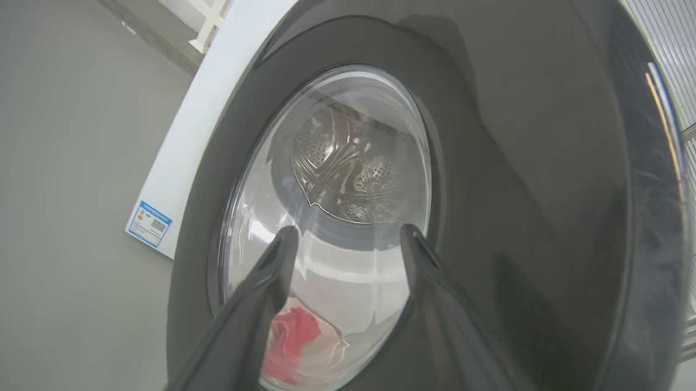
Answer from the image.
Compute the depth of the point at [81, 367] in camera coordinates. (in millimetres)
Maybe 393 millimetres.
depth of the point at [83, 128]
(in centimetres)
Close to 65.1 centimetres.
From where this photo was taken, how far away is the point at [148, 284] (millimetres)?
About 543 millimetres from the camera.
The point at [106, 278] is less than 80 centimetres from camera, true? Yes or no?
Yes.
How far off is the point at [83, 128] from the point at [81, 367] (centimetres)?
Roughly 56.9 centimetres.
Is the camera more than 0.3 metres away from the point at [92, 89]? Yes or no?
Yes.
